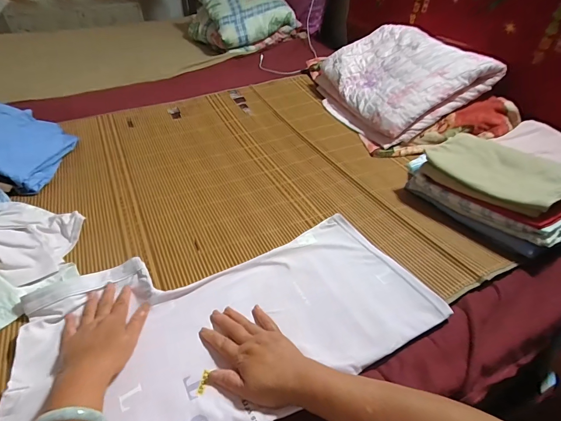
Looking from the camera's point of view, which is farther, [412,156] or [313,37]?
[313,37]

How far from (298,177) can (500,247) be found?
17.92 inches

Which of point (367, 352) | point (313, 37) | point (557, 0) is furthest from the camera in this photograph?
point (313, 37)

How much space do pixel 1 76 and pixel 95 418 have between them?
1.469 meters

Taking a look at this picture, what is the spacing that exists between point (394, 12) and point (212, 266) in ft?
3.939

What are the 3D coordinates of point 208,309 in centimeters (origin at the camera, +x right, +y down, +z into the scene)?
(-11.7, 15.9, 52.5)

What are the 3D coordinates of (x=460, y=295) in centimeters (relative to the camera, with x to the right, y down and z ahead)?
(29.5, 13.9, 53.9)

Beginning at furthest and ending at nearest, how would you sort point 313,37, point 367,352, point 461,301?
point 313,37
point 461,301
point 367,352

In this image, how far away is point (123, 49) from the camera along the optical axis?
155.8 cm

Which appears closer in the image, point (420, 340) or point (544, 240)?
point (420, 340)

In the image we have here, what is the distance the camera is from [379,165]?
886 millimetres

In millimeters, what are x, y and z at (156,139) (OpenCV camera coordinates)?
(-360, -205, 950)

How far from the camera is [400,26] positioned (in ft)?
3.704

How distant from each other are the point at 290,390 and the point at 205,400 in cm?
11.5

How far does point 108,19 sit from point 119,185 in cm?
208.6

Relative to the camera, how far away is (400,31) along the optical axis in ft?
3.649

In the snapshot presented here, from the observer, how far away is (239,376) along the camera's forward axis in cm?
43.0

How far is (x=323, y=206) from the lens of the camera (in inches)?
29.47

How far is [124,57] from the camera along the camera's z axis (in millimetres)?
1483

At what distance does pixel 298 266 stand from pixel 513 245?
1.270ft

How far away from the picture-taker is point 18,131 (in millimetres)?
811

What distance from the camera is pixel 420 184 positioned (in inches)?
28.95

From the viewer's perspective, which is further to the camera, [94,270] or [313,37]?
[313,37]
